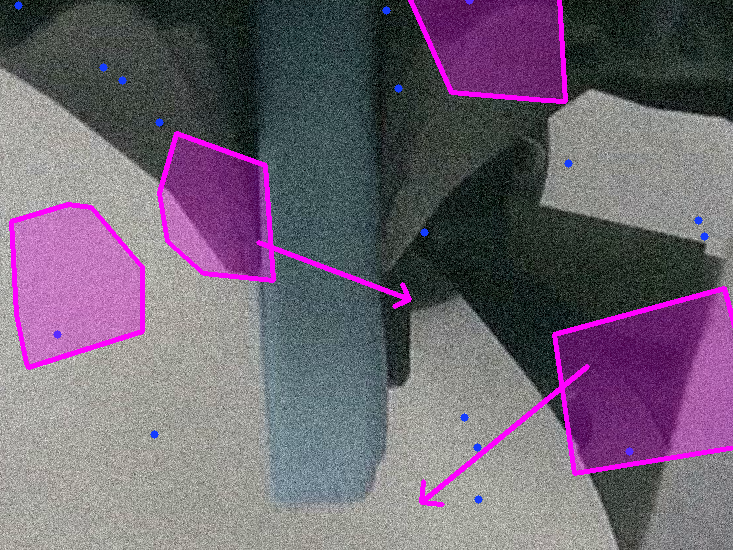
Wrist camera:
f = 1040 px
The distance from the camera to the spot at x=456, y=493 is 384 millimeters.
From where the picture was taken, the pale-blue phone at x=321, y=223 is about 109 millimeters away.
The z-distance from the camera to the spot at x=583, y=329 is 147 millimeters.
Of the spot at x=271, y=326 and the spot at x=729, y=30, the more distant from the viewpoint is the spot at x=271, y=326.
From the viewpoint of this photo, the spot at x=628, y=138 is 366 millimeters away.
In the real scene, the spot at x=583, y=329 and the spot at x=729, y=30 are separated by 114 millimeters, point to point.
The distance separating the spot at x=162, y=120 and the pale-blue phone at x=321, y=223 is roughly 24 millimeters.
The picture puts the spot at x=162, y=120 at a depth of 90 millimeters.
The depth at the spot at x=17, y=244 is 377 millimeters.
